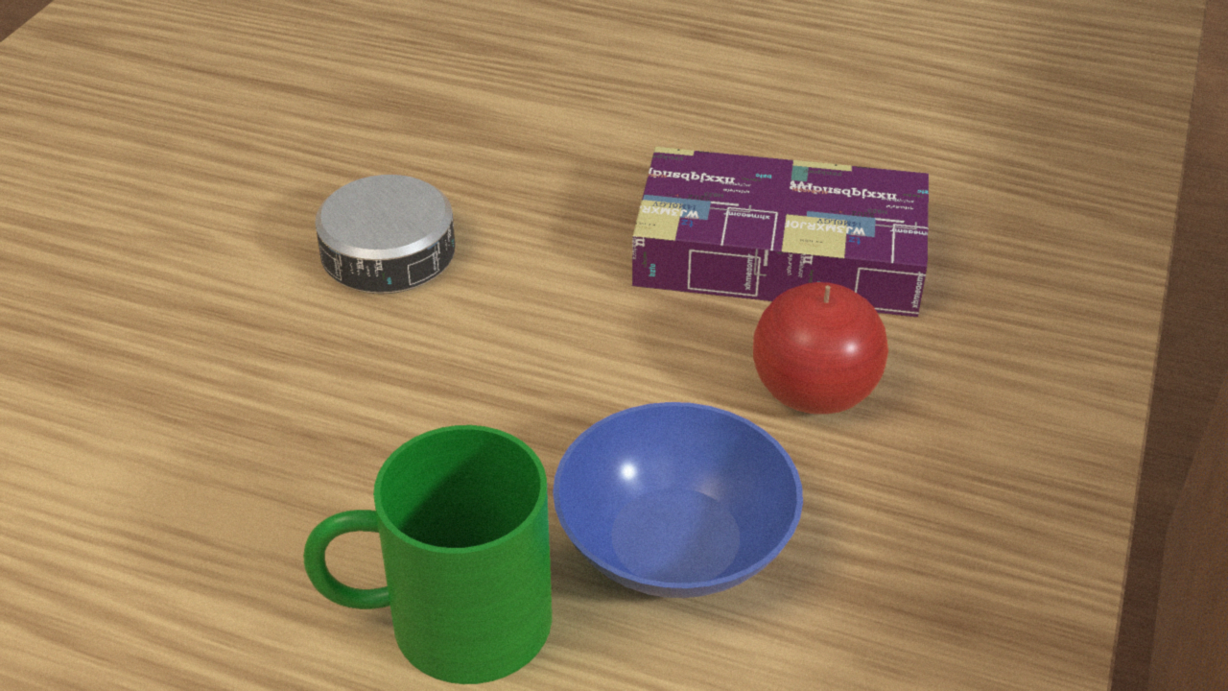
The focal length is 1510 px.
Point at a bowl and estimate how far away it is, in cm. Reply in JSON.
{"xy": [677, 498], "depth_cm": 80.6}
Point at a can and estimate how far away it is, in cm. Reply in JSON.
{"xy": [386, 233], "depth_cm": 92.3}
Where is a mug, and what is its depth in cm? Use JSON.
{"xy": [455, 590], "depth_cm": 67.5}
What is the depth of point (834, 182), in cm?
95.4
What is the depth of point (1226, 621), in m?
1.134
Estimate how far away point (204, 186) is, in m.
1.017
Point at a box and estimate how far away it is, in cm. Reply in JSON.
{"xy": [781, 228], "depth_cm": 91.8}
